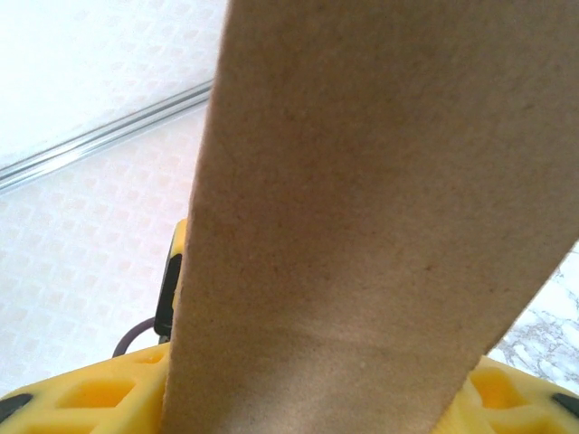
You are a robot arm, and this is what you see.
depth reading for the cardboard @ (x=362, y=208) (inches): 2.0
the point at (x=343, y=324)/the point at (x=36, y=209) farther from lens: point at (x=36, y=209)
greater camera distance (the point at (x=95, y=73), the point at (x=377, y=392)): point at (x=95, y=73)
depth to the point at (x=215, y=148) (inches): 1.9
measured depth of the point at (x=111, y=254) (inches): 29.4
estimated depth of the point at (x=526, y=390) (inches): 2.5
